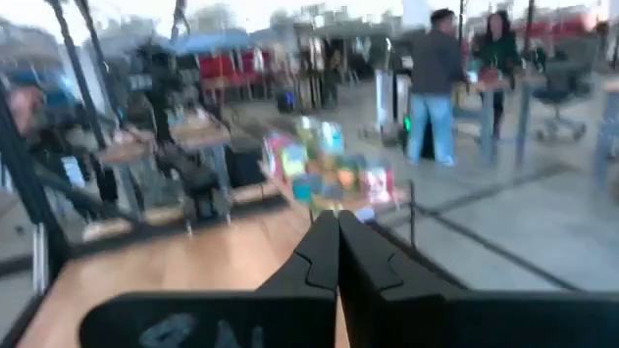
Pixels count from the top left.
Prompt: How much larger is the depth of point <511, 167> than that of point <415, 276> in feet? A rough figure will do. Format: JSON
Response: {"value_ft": 10}

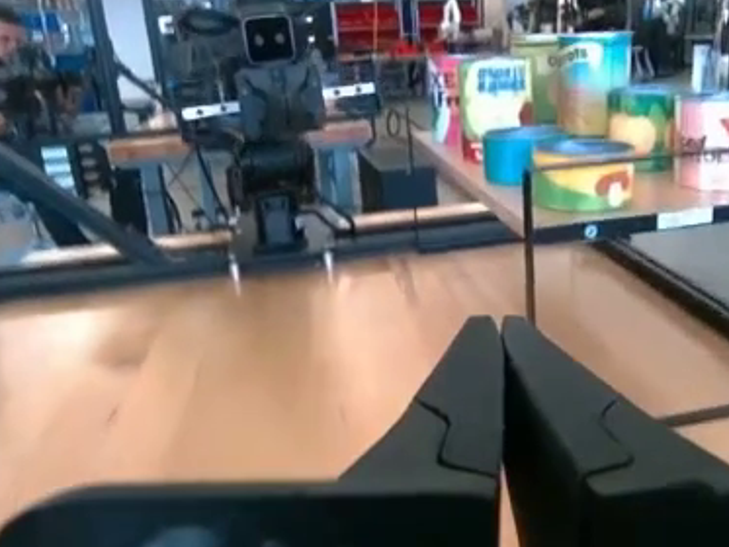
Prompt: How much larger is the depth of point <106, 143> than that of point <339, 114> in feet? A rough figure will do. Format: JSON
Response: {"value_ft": 5}

